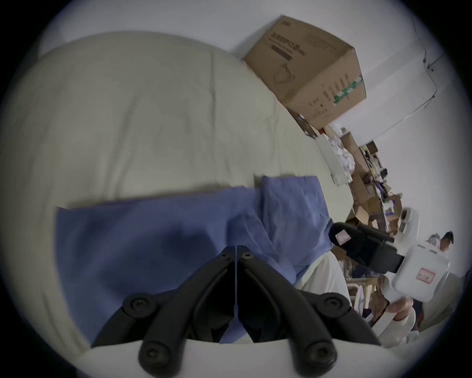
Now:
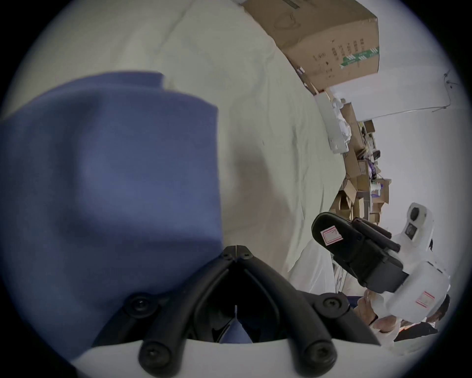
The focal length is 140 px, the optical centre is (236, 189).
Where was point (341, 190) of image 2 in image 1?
[353, 217]
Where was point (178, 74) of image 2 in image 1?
[229, 157]
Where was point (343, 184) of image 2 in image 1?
[354, 211]
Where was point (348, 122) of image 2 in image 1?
[350, 152]
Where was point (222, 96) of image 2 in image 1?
[254, 168]
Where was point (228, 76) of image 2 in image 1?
[254, 151]
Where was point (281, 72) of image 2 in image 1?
[286, 130]
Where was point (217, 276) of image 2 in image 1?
on the gripper
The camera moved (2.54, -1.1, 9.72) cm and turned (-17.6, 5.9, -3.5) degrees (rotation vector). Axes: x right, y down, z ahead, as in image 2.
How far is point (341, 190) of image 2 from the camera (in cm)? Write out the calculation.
In image 1: (353, 217)
Lens distortion: too large to triangulate
Estimated depth ≈ 95.3 cm
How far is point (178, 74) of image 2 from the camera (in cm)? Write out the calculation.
In image 1: (229, 157)
Lens distortion: too large to triangulate
Estimated depth ≈ 8.9 cm
